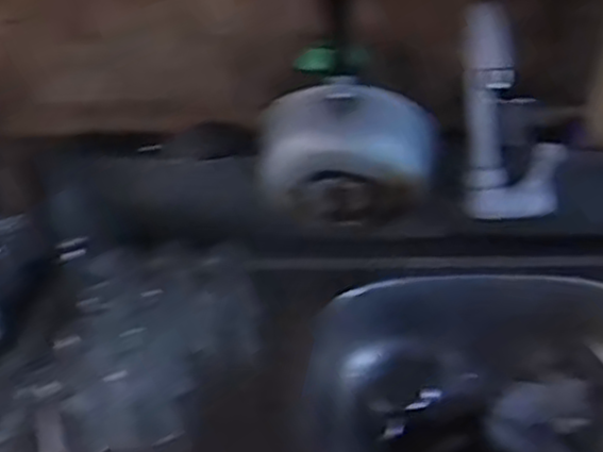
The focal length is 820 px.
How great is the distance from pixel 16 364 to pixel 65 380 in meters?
0.129

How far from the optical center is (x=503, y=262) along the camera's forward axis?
94.8 centimetres

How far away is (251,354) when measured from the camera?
902mm

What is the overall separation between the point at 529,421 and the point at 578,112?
0.346 metres

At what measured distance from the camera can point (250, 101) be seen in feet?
3.372

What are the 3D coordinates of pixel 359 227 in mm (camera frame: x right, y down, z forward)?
(70, 1, 975)

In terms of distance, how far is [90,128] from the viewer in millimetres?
1107

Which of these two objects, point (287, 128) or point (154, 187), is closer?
point (287, 128)

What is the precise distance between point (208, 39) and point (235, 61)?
0.142ft

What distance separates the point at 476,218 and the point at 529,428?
0.800ft

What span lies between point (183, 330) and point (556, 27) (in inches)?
20.41

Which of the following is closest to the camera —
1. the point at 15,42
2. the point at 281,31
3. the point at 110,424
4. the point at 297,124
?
the point at 110,424

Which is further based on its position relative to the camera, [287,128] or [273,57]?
[273,57]

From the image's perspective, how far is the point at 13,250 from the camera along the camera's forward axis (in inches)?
39.10

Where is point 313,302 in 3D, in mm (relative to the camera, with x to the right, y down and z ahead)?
(14, 88, 949)

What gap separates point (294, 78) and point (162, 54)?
0.185 metres

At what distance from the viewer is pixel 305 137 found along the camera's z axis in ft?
2.817

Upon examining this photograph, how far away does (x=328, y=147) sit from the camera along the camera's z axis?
0.857 metres

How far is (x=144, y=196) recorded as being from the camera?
99.8 cm

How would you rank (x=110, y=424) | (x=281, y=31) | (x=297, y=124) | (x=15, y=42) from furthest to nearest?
(x=15, y=42), (x=281, y=31), (x=297, y=124), (x=110, y=424)

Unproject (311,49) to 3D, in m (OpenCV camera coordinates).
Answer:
(0.011, -0.203, 0.930)

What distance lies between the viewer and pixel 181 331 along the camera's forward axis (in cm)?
88.2

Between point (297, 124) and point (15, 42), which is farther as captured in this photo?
point (15, 42)
